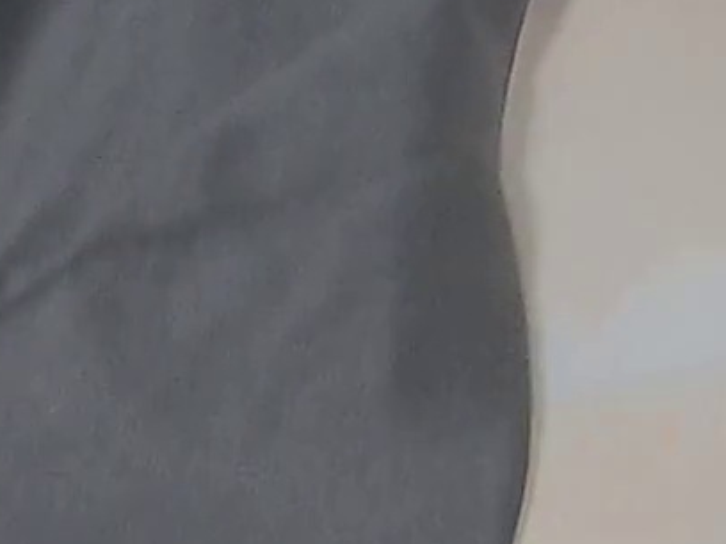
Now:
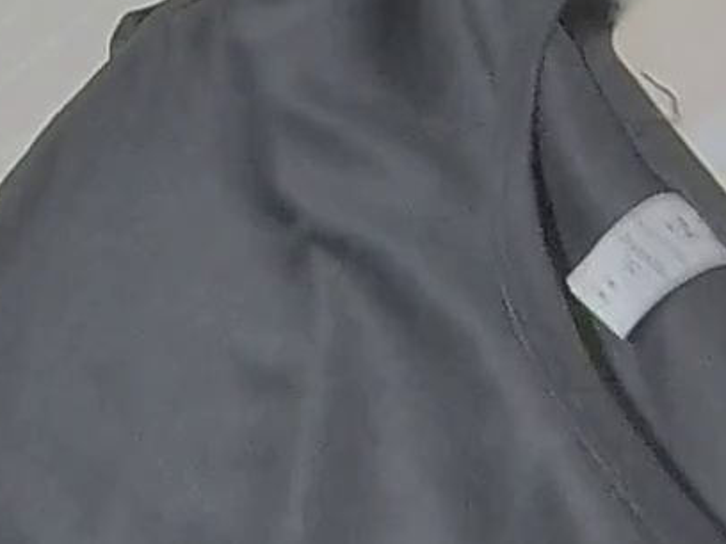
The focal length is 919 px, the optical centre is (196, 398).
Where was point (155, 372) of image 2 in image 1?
out of view
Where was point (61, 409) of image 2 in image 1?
out of view
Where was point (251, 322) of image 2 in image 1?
out of view
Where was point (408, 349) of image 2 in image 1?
out of view
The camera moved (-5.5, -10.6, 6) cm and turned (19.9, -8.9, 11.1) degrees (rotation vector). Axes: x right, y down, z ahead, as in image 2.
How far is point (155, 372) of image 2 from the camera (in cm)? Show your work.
Match in image 1: out of view, so can't triangulate
Depth ≈ 26.6 cm
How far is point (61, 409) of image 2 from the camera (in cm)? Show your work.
Match in image 1: out of view, so can't triangulate
Depth ≈ 28.9 cm
